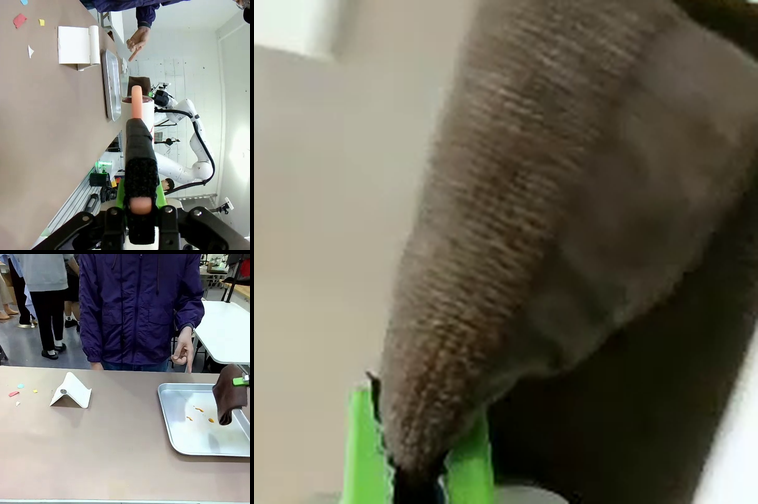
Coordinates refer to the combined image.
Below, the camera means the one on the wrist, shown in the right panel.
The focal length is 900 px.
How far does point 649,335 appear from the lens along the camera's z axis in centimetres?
14.2

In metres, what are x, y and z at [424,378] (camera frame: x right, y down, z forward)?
(-0.011, 0.017, 0.121)

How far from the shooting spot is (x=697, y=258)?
0.449 feet

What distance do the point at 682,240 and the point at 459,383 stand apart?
38mm

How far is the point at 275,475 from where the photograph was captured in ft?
1.994

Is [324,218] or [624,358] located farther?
[324,218]

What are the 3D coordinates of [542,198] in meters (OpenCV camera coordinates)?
(0.005, -0.007, 0.117)

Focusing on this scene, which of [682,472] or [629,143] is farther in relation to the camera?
[682,472]

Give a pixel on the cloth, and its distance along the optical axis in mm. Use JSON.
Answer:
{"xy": [584, 175], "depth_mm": 119}

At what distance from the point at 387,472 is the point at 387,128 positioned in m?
0.446

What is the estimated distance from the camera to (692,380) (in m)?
0.144

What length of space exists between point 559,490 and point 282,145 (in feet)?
1.813

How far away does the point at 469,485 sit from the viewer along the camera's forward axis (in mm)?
118

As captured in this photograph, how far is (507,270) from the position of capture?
11.8 centimetres

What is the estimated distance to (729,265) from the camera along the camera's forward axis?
0.458 feet

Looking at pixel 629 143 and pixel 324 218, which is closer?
pixel 629 143

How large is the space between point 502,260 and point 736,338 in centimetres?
4.7

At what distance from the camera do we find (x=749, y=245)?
0.139 metres
